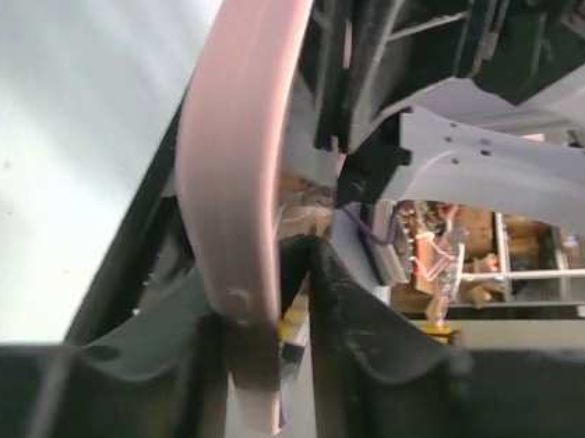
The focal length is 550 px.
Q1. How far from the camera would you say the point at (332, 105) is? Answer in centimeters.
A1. 14.7 centimeters.

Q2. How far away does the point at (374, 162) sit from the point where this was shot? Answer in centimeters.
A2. 39.7 centimeters.

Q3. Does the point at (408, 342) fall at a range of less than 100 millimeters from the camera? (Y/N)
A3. Y.

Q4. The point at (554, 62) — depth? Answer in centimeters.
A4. 29.0 centimeters.

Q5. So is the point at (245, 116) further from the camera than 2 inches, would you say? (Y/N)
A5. Y.

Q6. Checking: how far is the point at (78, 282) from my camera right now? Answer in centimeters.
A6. 31.2 centimeters.

